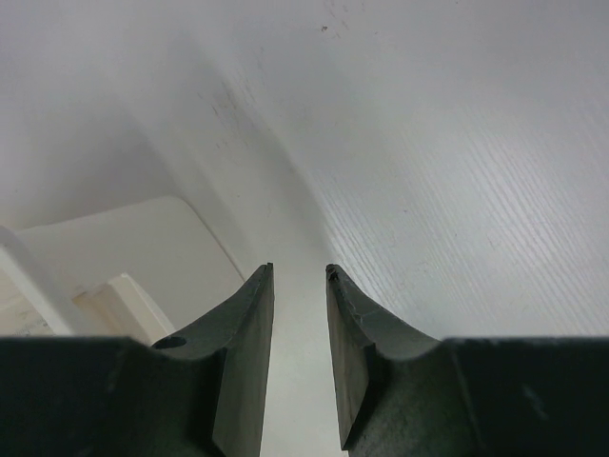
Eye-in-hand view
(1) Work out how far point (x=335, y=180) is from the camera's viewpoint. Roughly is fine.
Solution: 0.30 m.
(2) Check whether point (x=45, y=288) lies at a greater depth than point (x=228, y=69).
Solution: No.
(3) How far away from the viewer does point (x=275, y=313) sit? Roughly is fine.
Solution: 0.37 m.
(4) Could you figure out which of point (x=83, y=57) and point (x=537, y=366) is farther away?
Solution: Point (x=83, y=57).
